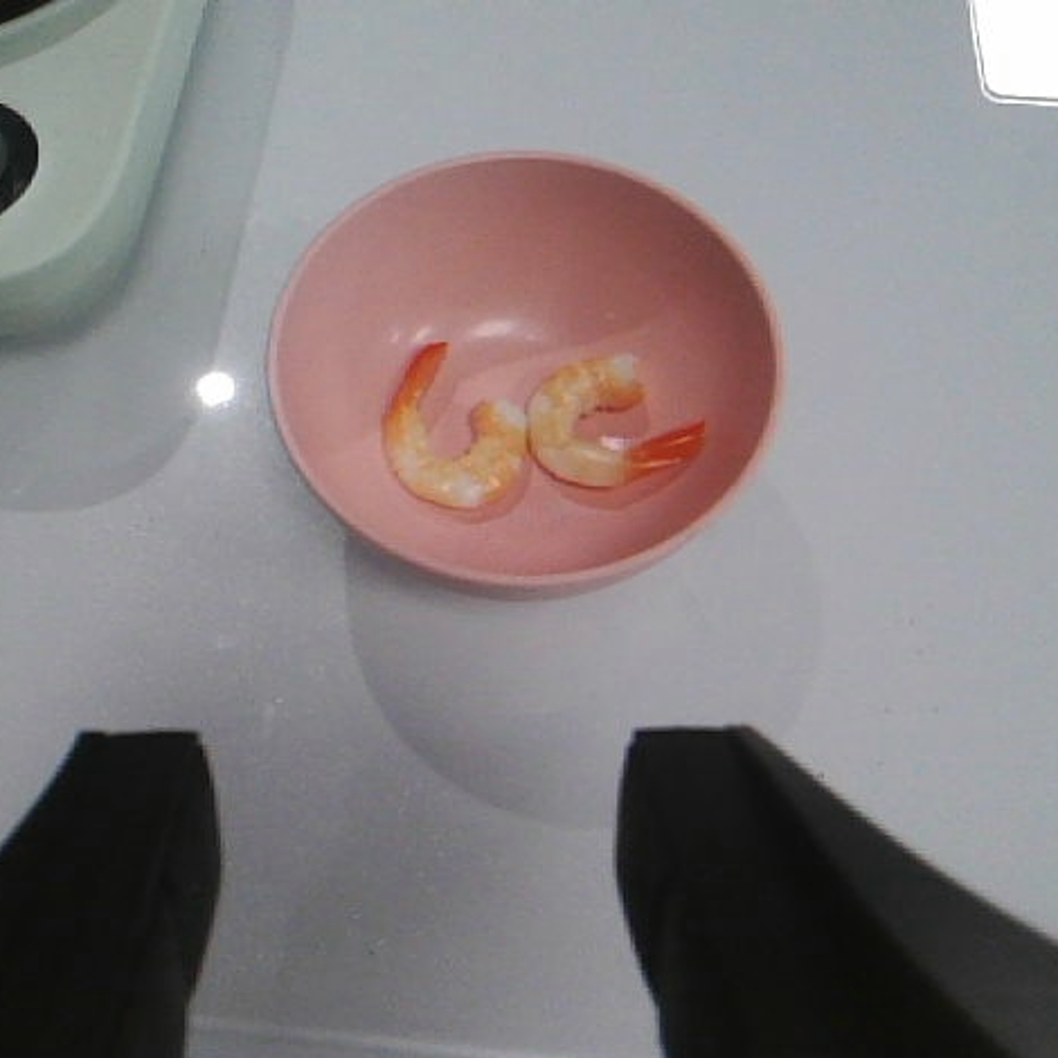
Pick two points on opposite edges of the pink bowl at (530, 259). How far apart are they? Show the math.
True size: about 13.3 cm
Edges: (269, 371), (779, 371)
Size in the image = 779 - 269 = 510 px
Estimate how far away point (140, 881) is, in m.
0.085
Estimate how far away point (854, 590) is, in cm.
32.5
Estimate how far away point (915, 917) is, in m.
0.074
